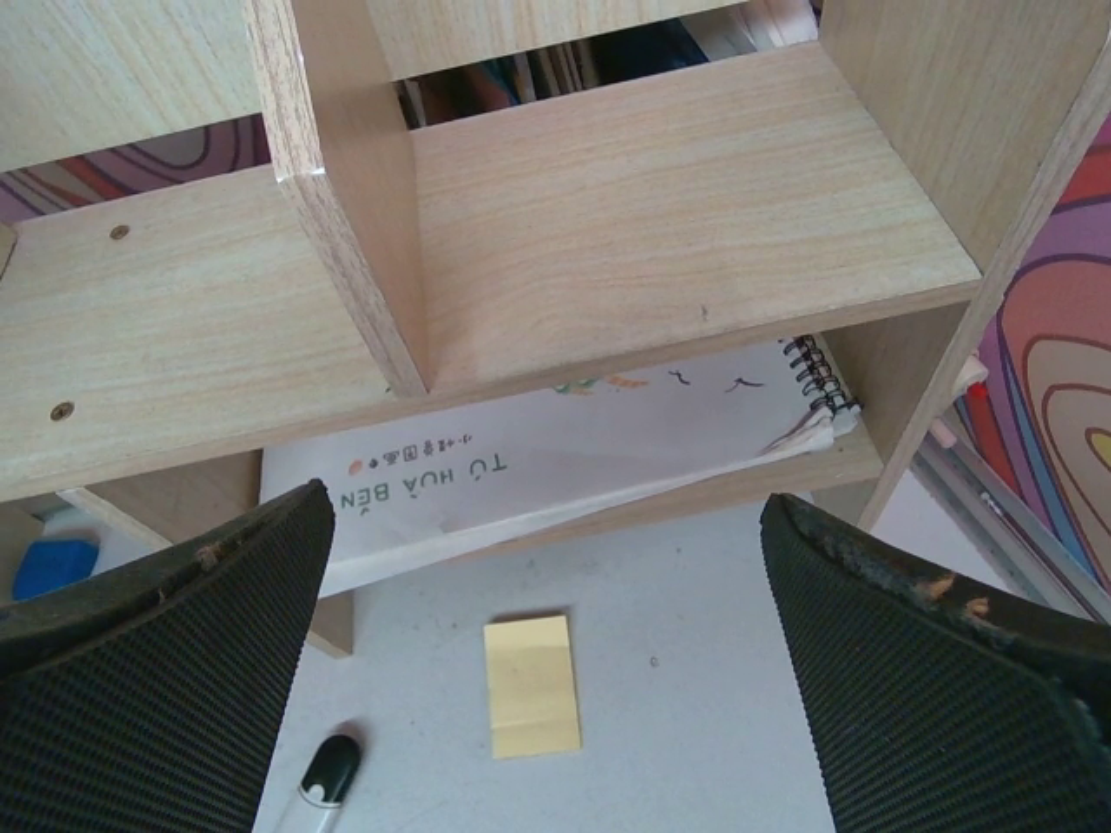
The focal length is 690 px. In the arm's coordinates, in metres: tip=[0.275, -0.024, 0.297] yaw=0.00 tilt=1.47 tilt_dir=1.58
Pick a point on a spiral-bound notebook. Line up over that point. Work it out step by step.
Spiral-bound notebook: at (429, 486)
Going straight down, the gripper lands at: (633, 740)
Offset right in the image ~ -0.085 m
Offset up in the image ~ 0.094 m
Image right, in the arm's axes = (cos(yaw), sin(yaw)) = (cos(0.00), sin(0.00)) = (1.000, 0.000)
Image up, in the arm's axes = (-sin(yaw), cos(yaw)) = (0.000, 1.000)
Move = offset right * image right + offset up * image up = -0.085 * (1.000, 0.000) + 0.094 * (0.000, 1.000) = (-0.085, 0.094) m
New position = tip + move = (0.275, -0.024) + (-0.085, 0.094) = (0.190, 0.070) m
Length of the move = sqrt((-0.085)**2 + 0.094**2) = 0.127 m
Already lined up (within 0.02 m)? 0.127 >= 0.02, so no
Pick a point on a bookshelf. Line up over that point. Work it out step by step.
Bookshelf: at (854, 186)
Going straight down, the gripper lands at: (633, 740)
Offset right in the image ~ 0.104 m
Offset up in the image ~ 0.140 m
Image right, in the arm's axes = (cos(yaw), sin(yaw)) = (cos(0.00), sin(0.00)) = (1.000, 0.000)
Image up, in the arm's axes = (-sin(yaw), cos(yaw)) = (0.000, 1.000)
Move = offset right * image right + offset up * image up = 0.104 * (1.000, 0.000) + 0.140 * (0.000, 1.000) = (0.104, 0.140) m
New position = tip + move = (0.275, -0.024) + (0.104, 0.140) = (0.379, 0.116) m
Length of the move = sqrt(0.104**2 + 0.140**2) = 0.174 m
Already lined up (within 0.02 m)? 0.174 >= 0.02, so no
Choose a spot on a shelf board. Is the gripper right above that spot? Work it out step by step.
Shelf board: at (719, 207)
Going straight down, the gripper lands at: (633, 740)
Offset right in the image ~ 0.056 m
Offset up in the image ~ 0.137 m
Image right, in the arm's axes = (cos(yaw), sin(yaw)) = (cos(0.00), sin(0.00)) = (1.000, 0.000)
Image up, in the arm's axes = (-sin(yaw), cos(yaw)) = (0.000, 1.000)
Move = offset right * image right + offset up * image up = 0.056 * (1.000, 0.000) + 0.137 * (0.000, 1.000) = (0.056, 0.137) m
New position = tip + move = (0.275, -0.024) + (0.056, 0.137) = (0.331, 0.113) m
Length of the move = sqrt(0.056**2 + 0.137**2) = 0.148 m
Lined up (within 0.02 m)? 0.148 >= 0.02, so no
